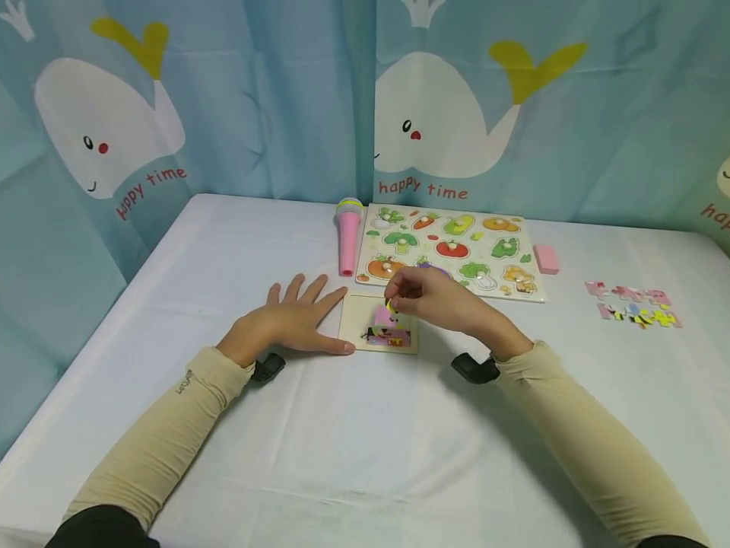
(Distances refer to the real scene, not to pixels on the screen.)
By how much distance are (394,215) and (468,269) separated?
0.611ft

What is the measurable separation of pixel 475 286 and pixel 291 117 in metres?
0.422

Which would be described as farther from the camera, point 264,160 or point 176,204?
point 176,204

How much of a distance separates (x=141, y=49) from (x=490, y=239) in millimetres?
634

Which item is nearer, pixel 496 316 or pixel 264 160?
pixel 496 316

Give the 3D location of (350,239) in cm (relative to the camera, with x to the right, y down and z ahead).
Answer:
(-2.5, -6.7, 62.4)

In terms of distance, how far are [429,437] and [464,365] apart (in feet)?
0.329

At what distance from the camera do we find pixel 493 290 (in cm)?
57.5

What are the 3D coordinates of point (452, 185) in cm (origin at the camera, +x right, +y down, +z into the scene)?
(15.9, -18.0, 66.7)

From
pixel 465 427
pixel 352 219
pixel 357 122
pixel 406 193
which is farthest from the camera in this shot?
pixel 406 193

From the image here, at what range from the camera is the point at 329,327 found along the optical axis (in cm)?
51.3

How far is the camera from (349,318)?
53.0 centimetres

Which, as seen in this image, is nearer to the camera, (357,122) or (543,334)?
(543,334)

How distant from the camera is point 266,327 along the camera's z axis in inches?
16.42

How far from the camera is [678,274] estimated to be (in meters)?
0.645

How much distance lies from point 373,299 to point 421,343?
0.105 meters

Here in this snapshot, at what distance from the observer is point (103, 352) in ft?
1.513

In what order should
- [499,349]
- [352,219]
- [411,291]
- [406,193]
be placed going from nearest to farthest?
[499,349], [411,291], [352,219], [406,193]

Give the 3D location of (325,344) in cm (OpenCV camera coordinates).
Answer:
(-5.2, 10.3, 47.3)

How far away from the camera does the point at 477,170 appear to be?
2.067ft

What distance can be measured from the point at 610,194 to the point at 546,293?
10.77 inches

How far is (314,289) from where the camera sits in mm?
544

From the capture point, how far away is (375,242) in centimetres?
64.6
